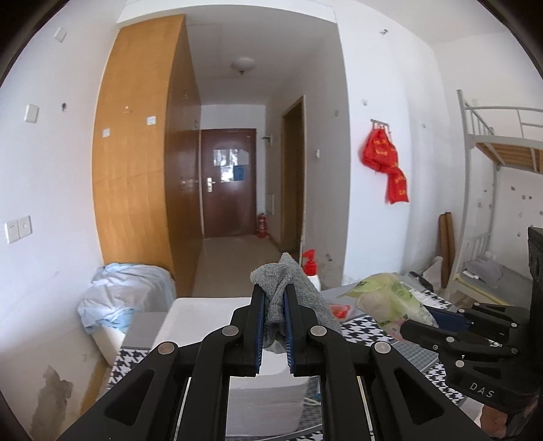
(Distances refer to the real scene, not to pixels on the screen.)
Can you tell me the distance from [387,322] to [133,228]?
1489 millimetres

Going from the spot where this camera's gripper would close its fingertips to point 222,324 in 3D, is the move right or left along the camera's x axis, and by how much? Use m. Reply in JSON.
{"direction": "left", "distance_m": 0.082}

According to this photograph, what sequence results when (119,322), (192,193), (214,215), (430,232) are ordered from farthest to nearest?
(214,215) → (192,193) → (430,232) → (119,322)

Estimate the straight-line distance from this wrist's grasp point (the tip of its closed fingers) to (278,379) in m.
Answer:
0.115

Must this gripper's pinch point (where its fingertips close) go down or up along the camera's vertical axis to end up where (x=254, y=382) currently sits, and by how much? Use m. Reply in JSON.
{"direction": "down", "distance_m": 0.108}

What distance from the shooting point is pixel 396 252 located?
1.703 metres

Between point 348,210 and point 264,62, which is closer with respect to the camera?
point 348,210

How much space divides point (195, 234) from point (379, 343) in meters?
2.848

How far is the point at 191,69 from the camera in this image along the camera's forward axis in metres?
1.663

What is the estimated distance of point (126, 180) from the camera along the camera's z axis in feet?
3.629

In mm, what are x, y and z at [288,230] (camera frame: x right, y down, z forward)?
(230, -79, 3022)

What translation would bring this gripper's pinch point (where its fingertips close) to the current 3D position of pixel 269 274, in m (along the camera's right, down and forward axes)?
(-0.002, -0.013, -0.012)

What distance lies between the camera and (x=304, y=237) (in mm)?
2311

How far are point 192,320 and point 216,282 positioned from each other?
6.666 ft

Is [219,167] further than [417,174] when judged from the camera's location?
Yes

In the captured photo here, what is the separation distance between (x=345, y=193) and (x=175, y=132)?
56.69 inches

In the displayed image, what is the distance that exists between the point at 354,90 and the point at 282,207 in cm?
194.3

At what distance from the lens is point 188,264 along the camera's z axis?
2004 mm

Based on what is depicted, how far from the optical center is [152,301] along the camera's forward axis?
3.317ft

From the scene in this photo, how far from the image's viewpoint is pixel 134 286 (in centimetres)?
103.9

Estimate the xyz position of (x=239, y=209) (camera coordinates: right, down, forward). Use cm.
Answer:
(-63.9, -50.4, 387.5)

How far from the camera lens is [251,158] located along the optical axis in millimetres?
3691

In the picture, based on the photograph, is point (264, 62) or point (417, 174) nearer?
point (417, 174)

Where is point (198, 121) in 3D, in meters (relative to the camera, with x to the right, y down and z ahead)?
(-1.240, -1.899, 2.937)

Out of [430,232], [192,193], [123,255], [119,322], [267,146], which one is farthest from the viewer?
[267,146]

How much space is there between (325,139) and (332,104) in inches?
13.06

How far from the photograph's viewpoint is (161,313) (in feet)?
1.651
